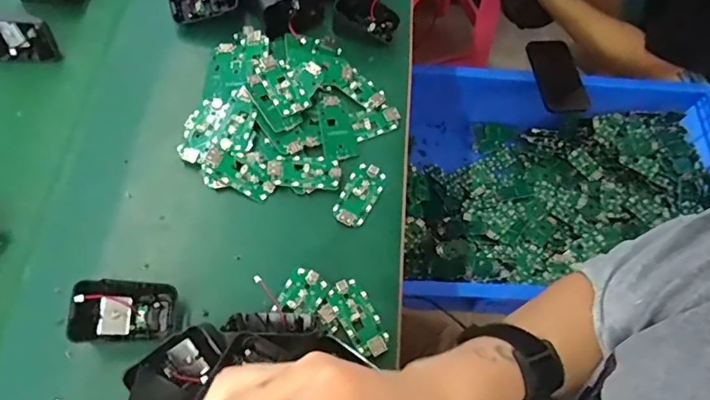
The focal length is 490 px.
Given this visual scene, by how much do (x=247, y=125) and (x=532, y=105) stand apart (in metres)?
0.598

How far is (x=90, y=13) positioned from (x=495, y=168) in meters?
0.687

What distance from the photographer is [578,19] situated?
0.928m

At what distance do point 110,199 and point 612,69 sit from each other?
0.976m

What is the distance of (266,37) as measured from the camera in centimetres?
48.6

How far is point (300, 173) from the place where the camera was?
1.463 feet

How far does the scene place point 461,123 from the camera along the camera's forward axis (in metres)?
0.931

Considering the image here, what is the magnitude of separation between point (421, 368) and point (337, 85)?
294 millimetres

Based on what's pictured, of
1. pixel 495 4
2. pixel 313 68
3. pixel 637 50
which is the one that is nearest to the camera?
pixel 313 68

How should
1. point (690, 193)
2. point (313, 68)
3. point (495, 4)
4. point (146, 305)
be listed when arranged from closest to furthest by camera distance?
point (146, 305)
point (313, 68)
point (690, 193)
point (495, 4)

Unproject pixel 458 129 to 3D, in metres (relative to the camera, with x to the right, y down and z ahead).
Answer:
(0.197, -0.134, 0.936)

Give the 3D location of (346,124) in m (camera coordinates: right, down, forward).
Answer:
(-0.008, -0.073, 0.474)

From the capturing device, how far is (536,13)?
101.5 centimetres

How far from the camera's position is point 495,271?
773 millimetres

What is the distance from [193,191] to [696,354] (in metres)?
0.371

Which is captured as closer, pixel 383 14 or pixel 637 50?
pixel 383 14

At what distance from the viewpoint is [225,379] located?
257 mm

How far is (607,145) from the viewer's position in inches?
35.10

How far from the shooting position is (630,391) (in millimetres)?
263

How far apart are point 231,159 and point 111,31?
0.206 meters

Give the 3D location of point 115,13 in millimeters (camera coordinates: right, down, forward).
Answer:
(-249, -194, 514)

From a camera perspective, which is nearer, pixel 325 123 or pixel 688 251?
pixel 688 251

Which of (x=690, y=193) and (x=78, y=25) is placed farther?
(x=690, y=193)
